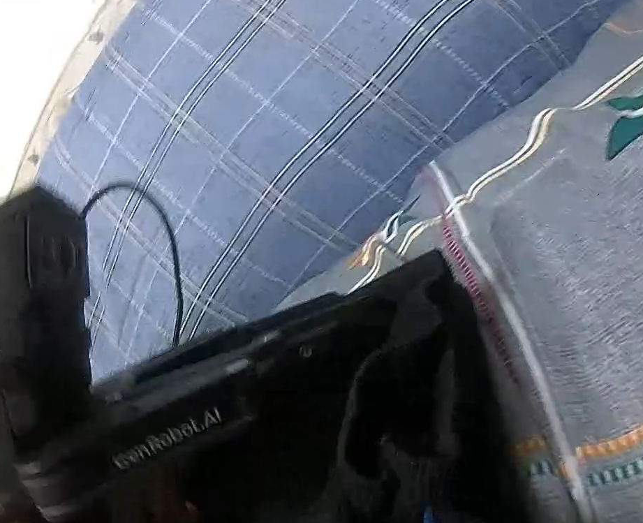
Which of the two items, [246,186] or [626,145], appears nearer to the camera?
[626,145]

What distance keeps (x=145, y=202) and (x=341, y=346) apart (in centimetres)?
45.1

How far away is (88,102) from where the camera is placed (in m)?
0.520

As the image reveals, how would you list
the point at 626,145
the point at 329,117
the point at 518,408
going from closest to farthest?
the point at 518,408, the point at 626,145, the point at 329,117

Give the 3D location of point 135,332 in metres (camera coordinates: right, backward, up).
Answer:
(-0.269, -0.576, -0.088)

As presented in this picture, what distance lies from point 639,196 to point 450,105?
285 mm

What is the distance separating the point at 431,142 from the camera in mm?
428

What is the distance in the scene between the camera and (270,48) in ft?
1.434

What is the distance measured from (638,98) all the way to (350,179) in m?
0.304

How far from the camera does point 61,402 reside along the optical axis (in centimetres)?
11.2

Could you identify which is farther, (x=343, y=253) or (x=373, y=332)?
(x=343, y=253)

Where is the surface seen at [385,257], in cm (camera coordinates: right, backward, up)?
(4.8, -32.8, 0.4)

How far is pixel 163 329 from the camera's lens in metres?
0.561

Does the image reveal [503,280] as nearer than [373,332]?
No

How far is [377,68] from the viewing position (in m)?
0.411

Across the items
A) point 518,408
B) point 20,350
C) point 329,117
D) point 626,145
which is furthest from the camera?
point 329,117

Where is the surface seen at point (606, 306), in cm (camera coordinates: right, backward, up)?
(11.0, -14.2, -1.2)

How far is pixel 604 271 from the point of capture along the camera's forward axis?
0.497 feet

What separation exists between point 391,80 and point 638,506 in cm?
41.5

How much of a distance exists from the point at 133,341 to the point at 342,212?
1.159ft

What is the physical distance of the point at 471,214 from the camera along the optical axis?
10.41 inches

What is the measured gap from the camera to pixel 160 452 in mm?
104

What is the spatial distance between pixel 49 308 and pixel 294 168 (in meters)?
0.371
